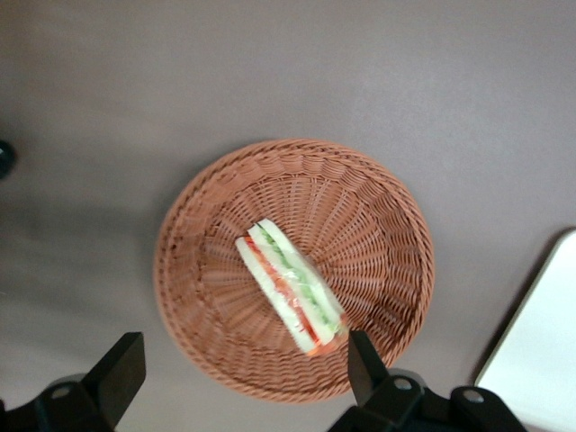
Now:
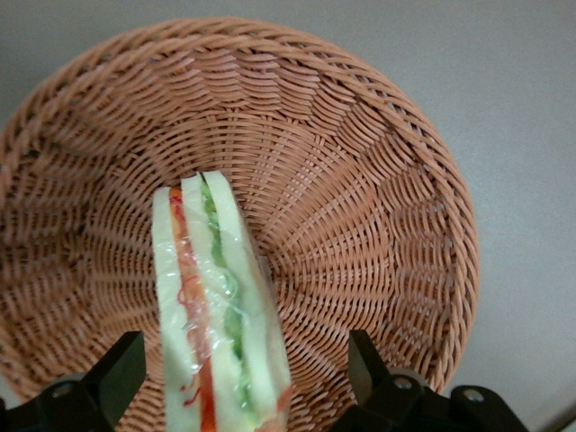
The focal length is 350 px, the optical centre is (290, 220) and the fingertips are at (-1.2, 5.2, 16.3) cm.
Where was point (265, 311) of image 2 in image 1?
[319, 281]
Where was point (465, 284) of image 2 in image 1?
[427, 275]
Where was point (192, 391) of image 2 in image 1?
[301, 326]
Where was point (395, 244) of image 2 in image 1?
[389, 251]
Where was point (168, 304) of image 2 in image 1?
[273, 294]
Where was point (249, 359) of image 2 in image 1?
[320, 303]
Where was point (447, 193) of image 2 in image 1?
[415, 226]
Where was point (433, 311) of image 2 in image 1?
[410, 289]
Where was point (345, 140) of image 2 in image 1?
[359, 194]
